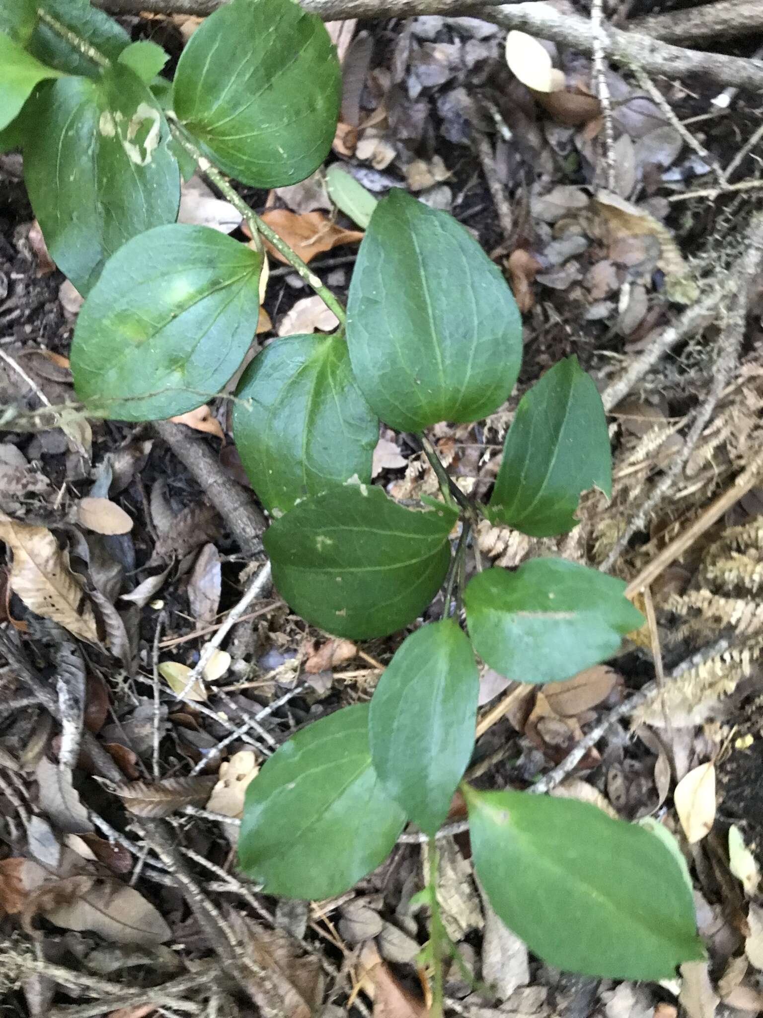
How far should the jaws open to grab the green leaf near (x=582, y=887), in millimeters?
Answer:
Approximately 37 mm.
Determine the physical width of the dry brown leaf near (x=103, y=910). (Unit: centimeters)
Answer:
My estimate is 1.7 cm.
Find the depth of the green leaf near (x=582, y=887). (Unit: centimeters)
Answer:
22.2 cm, roughly.
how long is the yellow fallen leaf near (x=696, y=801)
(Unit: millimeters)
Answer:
around 27 mm
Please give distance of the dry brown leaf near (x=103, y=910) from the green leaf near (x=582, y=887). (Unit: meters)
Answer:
~0.157 m
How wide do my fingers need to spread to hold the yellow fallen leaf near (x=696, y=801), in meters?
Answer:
Close to 0.013 m.
